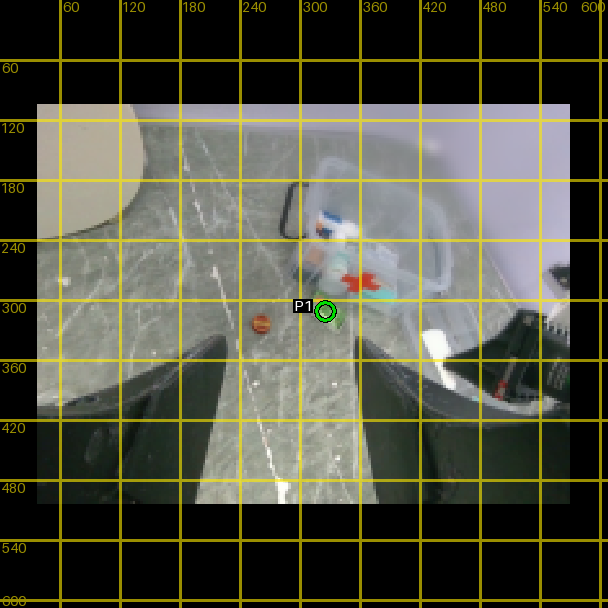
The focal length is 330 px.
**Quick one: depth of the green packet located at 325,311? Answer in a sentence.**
The depth of the green packet located at 325,311 is 476mm.

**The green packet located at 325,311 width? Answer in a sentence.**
The estimated width of the green packet located at 325,311 is 35mm.

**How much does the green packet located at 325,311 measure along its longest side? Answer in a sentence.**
At full length, the green packet located at 325,311 measures close to 61mm.

